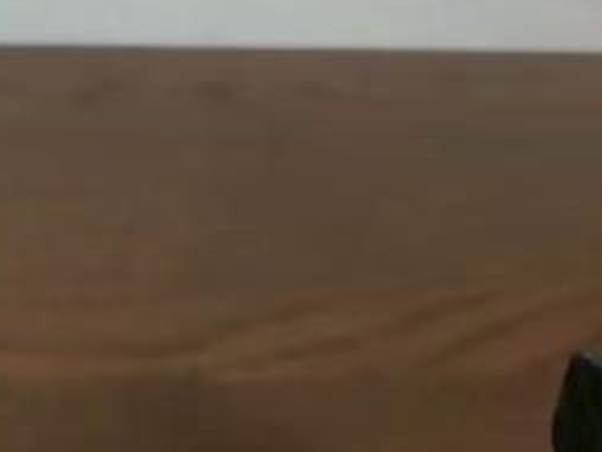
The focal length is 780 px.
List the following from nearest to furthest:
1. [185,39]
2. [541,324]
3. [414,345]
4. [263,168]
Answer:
[414,345] < [541,324] < [263,168] < [185,39]

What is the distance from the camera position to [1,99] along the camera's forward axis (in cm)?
49.2

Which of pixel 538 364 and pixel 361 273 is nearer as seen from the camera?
pixel 538 364

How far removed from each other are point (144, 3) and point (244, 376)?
0.349 m

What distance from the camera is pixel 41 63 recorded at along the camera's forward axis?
1.789 feet

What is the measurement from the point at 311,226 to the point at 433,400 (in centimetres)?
12.1

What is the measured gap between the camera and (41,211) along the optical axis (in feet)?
1.312

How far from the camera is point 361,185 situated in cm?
46.6

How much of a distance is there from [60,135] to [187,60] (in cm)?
14.8

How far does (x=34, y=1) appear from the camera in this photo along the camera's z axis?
1.808 feet

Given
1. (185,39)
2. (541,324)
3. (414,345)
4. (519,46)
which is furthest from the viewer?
(519,46)

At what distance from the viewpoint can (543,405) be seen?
0.347 m

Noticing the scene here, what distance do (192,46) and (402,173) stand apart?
0.218m

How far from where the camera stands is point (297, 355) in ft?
1.135

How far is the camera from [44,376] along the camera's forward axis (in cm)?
31.1

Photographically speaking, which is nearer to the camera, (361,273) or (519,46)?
(361,273)

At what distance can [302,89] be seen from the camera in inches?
22.04

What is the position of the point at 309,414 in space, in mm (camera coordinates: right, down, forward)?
(1, 74, 320)

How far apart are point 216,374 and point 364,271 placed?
105mm

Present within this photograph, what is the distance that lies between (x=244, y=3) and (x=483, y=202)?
24.6 cm

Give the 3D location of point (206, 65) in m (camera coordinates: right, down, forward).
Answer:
(-0.071, -0.121, 0.576)

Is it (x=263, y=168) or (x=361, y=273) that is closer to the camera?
(x=361, y=273)

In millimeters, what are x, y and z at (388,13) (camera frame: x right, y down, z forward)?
(67, -169, 624)
